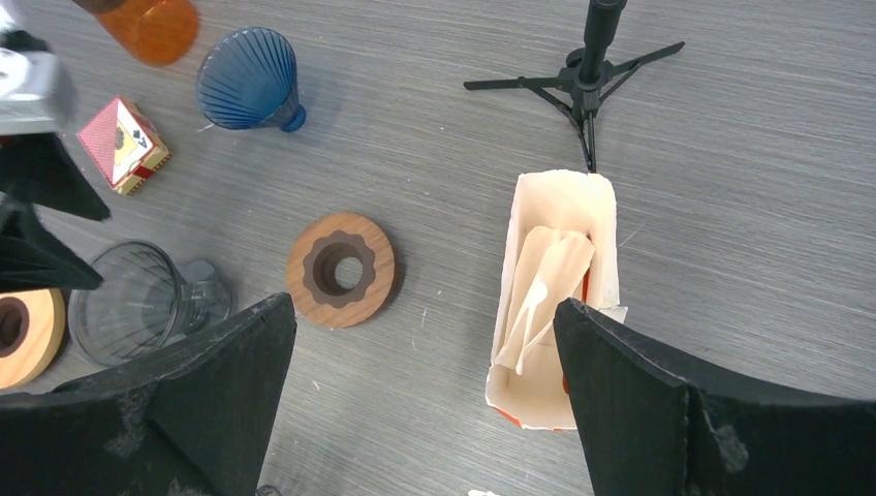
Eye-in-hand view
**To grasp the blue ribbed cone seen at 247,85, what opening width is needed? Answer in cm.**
8.2 cm

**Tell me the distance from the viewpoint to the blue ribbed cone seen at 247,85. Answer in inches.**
16.3 in

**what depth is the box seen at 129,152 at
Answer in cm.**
46.2 cm

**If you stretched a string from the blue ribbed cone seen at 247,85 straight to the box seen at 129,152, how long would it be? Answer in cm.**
16.1 cm

